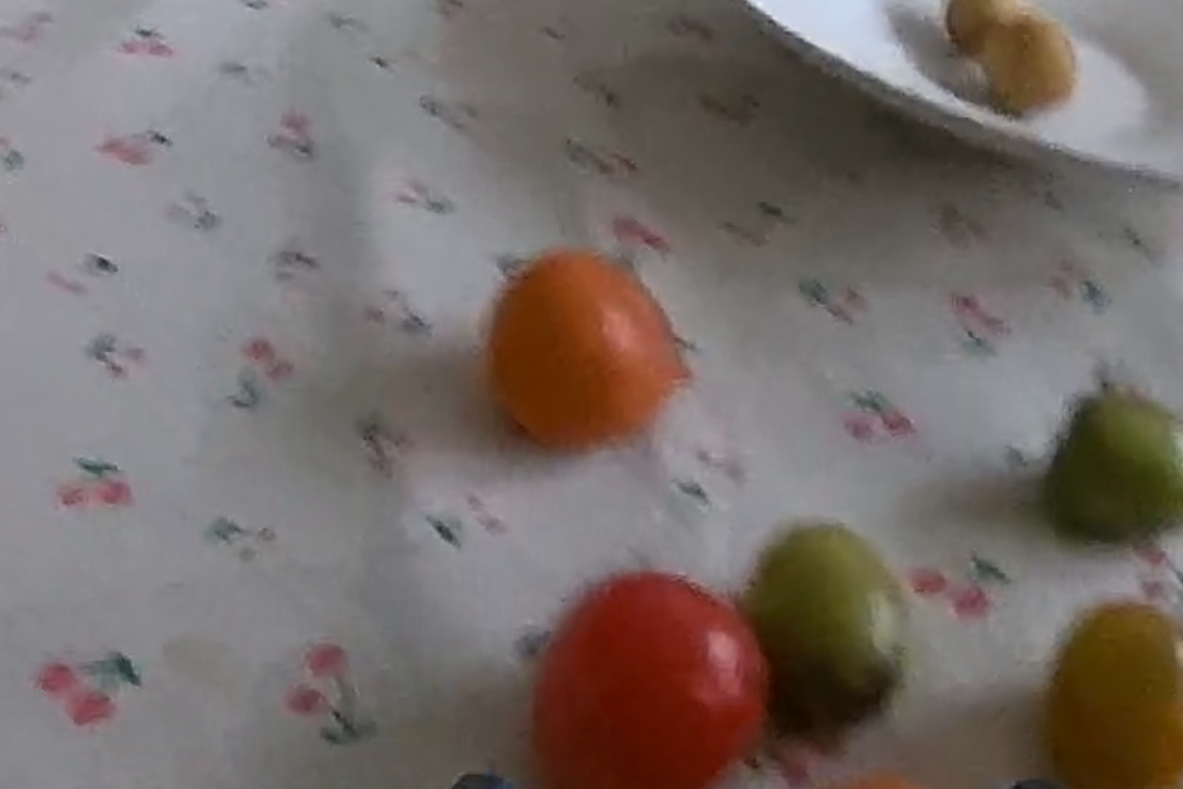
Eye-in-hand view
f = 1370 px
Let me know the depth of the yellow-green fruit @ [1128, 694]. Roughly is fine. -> Approximately 0.21 meters
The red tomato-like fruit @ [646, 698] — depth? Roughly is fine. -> Approximately 0.19 meters
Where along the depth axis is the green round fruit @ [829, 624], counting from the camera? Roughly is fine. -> Approximately 0.21 meters
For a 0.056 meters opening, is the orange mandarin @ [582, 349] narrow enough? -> Yep
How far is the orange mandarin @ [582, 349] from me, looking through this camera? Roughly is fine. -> Approximately 0.24 meters
